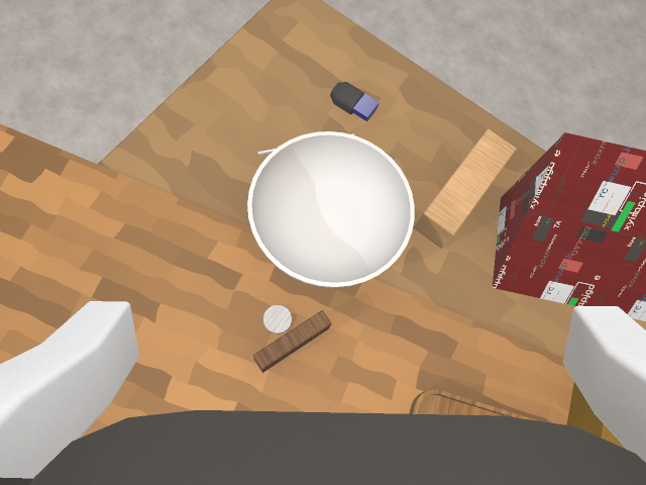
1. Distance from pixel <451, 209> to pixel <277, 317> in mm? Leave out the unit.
147
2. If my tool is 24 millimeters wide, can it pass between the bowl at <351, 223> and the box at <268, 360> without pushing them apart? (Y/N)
N
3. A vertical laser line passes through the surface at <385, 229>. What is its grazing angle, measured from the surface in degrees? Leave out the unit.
50
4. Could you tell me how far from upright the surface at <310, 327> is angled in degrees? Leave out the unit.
90
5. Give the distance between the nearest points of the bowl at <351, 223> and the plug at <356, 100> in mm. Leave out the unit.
39
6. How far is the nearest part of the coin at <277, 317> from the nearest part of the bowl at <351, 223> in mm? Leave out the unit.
26
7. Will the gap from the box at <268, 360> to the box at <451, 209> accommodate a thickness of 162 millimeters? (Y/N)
N
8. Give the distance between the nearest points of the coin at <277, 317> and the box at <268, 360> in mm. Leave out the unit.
4
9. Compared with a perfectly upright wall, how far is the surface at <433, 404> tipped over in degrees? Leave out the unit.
90
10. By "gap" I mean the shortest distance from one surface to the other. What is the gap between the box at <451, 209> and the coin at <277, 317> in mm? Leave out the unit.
115
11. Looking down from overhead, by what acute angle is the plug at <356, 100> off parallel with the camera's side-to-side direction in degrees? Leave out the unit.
34
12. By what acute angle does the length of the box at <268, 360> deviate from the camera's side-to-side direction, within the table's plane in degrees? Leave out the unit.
34
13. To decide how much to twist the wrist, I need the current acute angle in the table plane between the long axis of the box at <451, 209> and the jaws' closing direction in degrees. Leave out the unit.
54
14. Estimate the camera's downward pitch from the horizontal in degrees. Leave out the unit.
70
